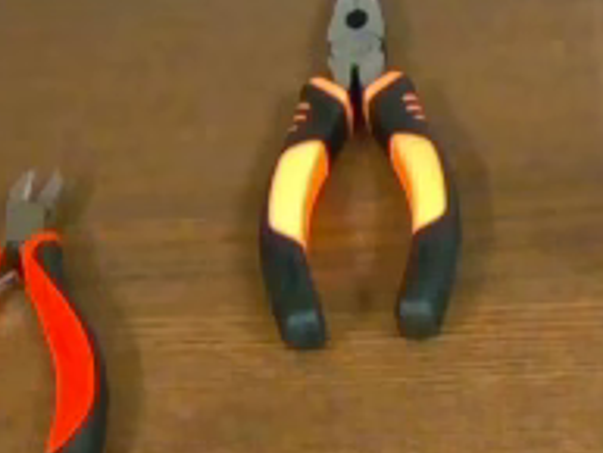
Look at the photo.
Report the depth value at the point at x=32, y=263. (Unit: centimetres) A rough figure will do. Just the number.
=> 29
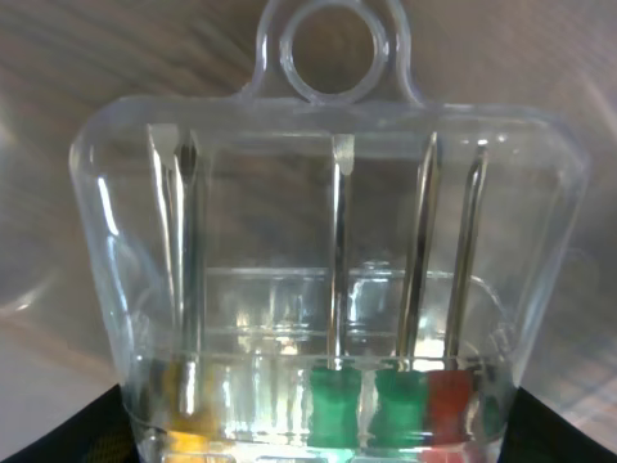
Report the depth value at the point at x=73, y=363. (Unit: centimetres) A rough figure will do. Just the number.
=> 13
